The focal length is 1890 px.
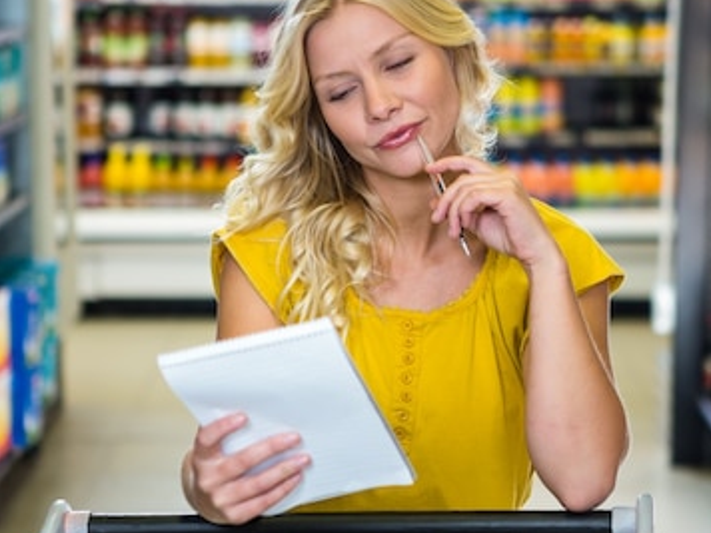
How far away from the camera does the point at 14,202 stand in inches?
267

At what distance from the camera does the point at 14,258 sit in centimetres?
695

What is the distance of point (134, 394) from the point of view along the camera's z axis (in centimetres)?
777

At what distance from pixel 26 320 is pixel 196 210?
342cm

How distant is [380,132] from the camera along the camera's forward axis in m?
2.17

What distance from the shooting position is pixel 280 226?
2.30m

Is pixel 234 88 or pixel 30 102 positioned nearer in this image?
pixel 30 102

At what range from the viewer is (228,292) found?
2277mm

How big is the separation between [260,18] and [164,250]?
1359 millimetres

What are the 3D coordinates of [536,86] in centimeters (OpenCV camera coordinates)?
(94, -93, 983)

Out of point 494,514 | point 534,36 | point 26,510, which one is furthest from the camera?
point 534,36

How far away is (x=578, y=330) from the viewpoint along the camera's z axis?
2124mm

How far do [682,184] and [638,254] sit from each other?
9.57 ft

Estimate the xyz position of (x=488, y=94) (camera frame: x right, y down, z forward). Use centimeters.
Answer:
(16, -21, 234)

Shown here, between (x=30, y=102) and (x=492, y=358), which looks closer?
(x=492, y=358)

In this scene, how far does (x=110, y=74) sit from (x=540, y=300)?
7679 millimetres

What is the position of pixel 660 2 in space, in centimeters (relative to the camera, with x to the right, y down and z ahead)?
(153, -132, 951)

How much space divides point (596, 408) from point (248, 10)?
7953 millimetres

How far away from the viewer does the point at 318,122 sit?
2.33 meters

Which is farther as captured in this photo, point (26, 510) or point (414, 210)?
point (26, 510)

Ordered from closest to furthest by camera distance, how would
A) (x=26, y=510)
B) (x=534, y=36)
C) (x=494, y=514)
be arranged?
(x=494, y=514) → (x=26, y=510) → (x=534, y=36)

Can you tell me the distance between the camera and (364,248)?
2.28 metres

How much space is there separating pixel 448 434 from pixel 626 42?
7.51m
